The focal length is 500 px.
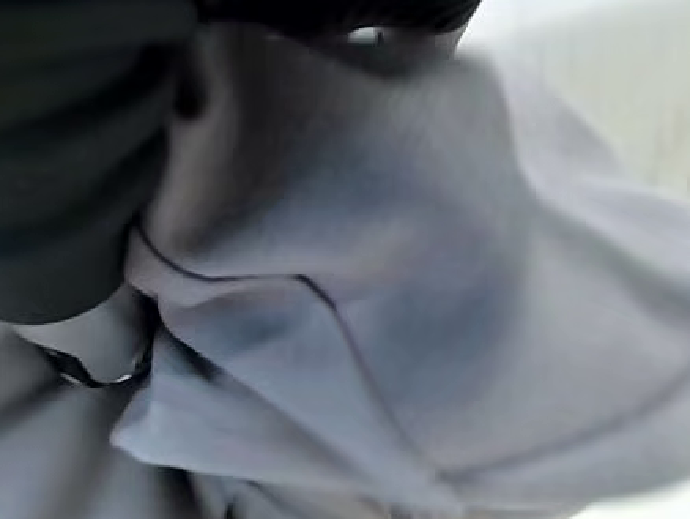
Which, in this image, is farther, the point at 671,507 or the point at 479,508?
the point at 671,507

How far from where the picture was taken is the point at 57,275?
61 millimetres

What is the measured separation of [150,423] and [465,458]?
0.170ft

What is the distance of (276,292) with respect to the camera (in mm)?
73

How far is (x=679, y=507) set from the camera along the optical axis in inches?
7.26

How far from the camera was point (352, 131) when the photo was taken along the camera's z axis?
0.072 meters

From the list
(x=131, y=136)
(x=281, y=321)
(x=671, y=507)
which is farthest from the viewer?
(x=671, y=507)

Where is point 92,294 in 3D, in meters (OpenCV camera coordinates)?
(-0.036, 0.005, 0.067)

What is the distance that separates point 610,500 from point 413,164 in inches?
2.67

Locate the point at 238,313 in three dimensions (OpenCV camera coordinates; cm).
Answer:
(-1.6, 0.8, 7.3)

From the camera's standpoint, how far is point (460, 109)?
0.079m

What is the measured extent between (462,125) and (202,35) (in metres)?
0.039

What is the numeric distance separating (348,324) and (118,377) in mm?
48

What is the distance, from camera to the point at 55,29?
38mm

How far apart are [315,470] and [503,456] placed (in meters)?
0.030

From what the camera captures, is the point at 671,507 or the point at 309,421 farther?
the point at 671,507

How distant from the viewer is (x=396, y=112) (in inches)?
2.92

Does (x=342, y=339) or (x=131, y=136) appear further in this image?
(x=342, y=339)

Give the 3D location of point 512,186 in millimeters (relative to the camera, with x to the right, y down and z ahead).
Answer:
(25, -11, 82)

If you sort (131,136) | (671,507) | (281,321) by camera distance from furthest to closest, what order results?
(671,507) → (281,321) → (131,136)

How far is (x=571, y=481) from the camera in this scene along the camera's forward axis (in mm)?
87

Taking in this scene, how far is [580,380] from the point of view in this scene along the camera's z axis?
0.086 metres
